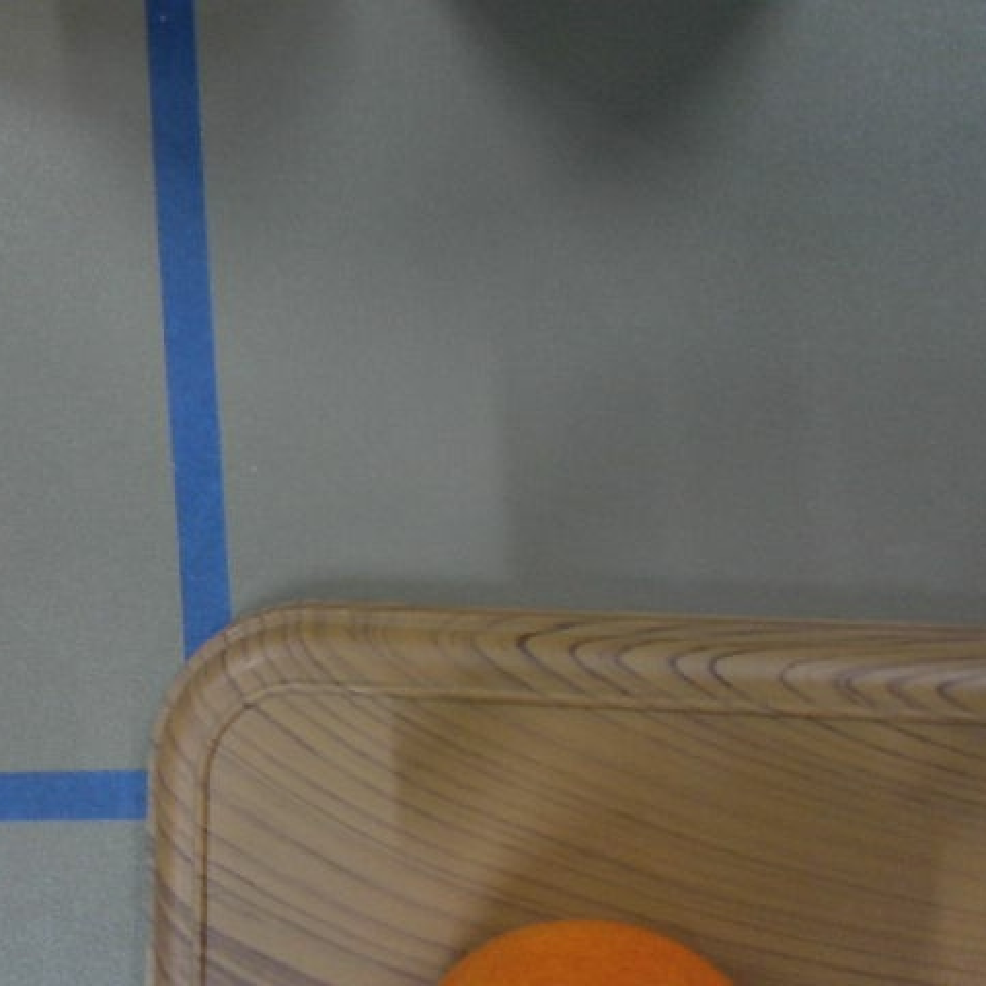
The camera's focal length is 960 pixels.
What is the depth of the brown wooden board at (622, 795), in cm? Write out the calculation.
Physical span ≈ 5.4 cm
Opposite edges: (622, 615), (622, 919)
Apparent span = 919 - 615 = 304 px
Distance = focal length · physical span / apparent span = 960 · 5.4 / 304 = 17.1 cm
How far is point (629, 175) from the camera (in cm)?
18.4
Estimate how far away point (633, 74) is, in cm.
18.4
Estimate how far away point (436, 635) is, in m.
0.18
